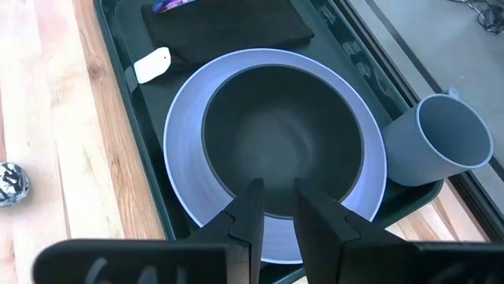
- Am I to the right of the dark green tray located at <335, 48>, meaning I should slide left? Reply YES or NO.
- NO.
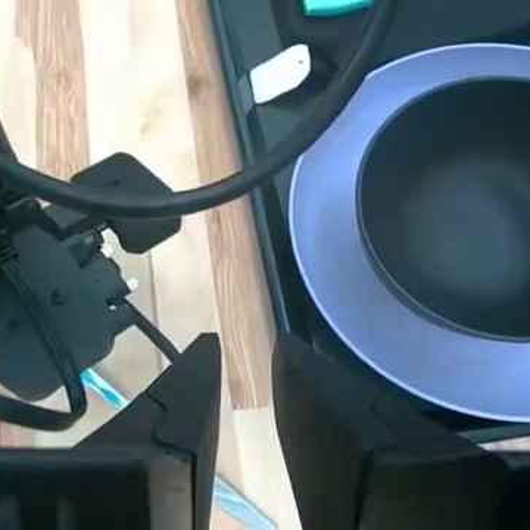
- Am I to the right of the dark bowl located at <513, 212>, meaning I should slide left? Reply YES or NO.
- NO.
